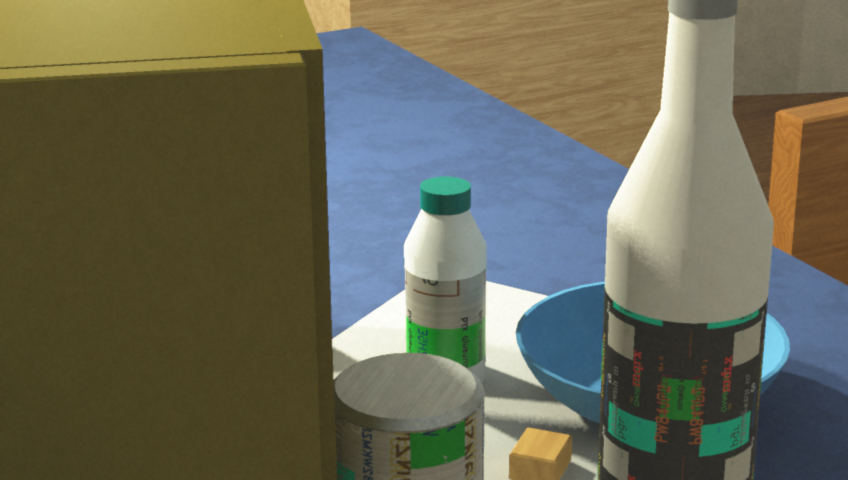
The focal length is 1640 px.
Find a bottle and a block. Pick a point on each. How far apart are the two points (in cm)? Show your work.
Bottle: at (446, 277), depth ≈ 96.1 cm
Block: at (540, 455), depth ≈ 88.8 cm
Difference in the image plane ≈ 10.7 cm
Depth difference = 96.1 − 88.8 = 7.3 cm
Distance = √(difference in the image plane² + depth difference²) = √(10.7² + 7.3²) = 13.0 cm
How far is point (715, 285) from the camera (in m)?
0.731
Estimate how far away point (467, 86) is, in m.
1.557
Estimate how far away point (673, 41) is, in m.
0.718
